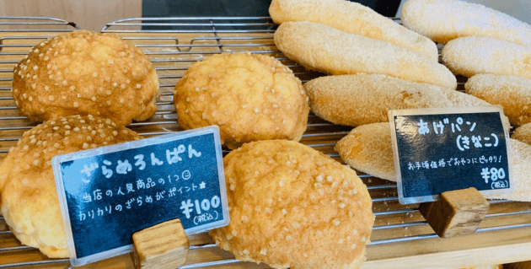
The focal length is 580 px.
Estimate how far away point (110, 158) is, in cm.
31.1
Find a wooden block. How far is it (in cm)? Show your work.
Location: (456, 212)
Edges: (426, 219), (488, 204)
Span in pixels = sqrt((488 - 426)^2 + (219 - 204)^2) = 64 px
Actual span ≈ 4.2 cm
Depth = focal length * actual span / span in pixels = 580 * 4.2 / 64 = 38.1 cm
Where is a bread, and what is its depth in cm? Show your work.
Location: (356, 54)
Edges: (274, 35), (454, 78)
Span in pixels = sqrt((454 - 274)^2 + (78 - 35)^2) = 185 px
Actual span ≈ 17.2 cm
Depth = focal length * actual span / span in pixels = 580 * 17.2 / 185 = 53.9 cm
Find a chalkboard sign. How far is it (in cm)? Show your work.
Location: (449, 152)
Edges: (394, 153), (508, 150)
Span in pixels = sqrt((508 - 394)^2 + (153 - 150)^2) = 114 px
Actual span ≈ 7.7 cm
Depth = focal length * actual span / span in pixels = 580 * 7.7 / 114 = 39.2 cm
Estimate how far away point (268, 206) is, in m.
0.363
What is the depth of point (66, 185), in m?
0.305
